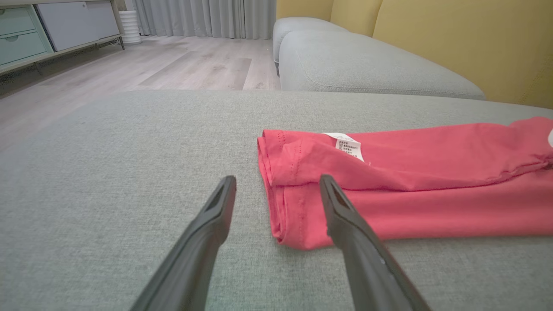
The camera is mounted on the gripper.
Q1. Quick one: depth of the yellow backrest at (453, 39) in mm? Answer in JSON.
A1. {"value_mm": 751}

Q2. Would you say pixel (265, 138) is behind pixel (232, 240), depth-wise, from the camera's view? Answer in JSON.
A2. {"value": true}

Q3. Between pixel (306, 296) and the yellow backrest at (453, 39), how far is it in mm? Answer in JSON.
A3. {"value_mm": 1054}

